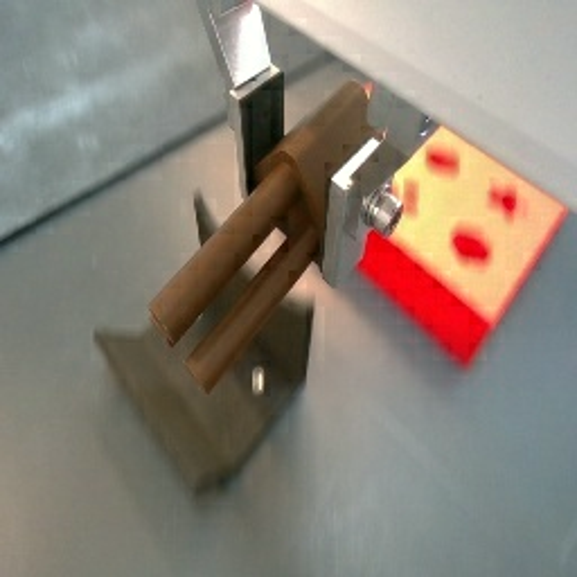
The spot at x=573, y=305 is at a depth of 33.0 cm.
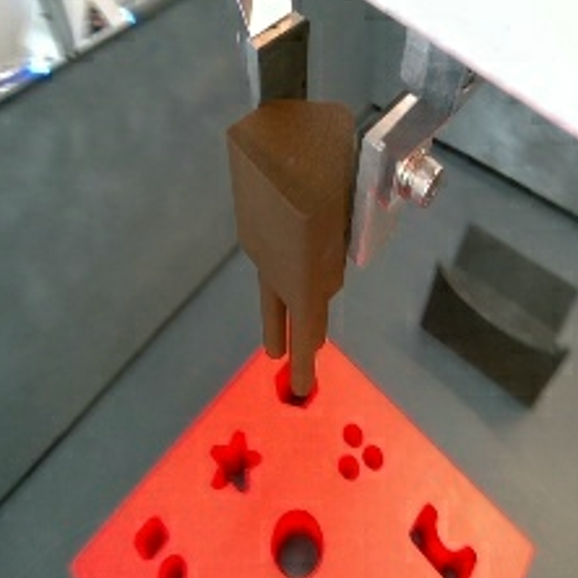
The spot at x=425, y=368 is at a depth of 40.9 cm.
